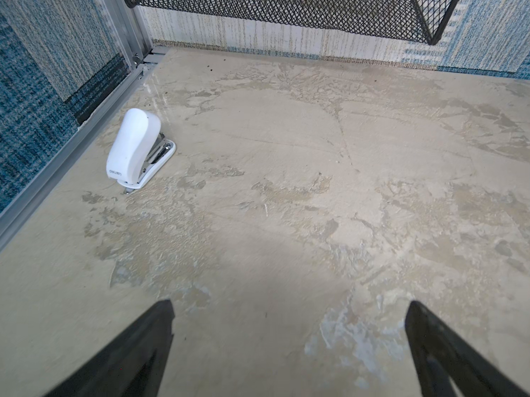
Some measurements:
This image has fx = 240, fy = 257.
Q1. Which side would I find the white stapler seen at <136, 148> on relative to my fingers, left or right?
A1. left

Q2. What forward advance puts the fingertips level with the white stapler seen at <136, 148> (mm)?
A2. 122 mm

